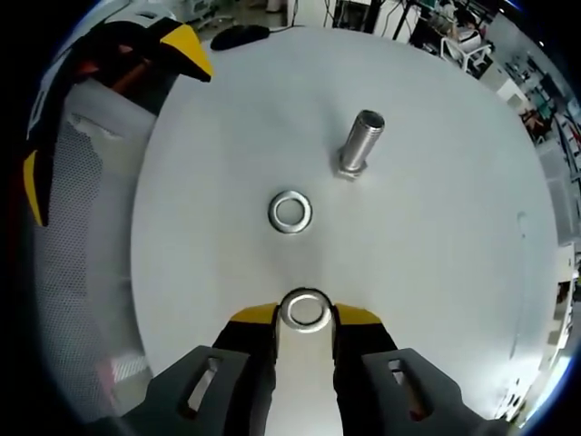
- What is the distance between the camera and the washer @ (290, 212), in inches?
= 6.1
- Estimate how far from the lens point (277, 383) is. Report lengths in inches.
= 4.8
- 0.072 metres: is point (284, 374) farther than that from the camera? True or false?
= True.
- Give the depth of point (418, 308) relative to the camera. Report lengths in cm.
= 13.7
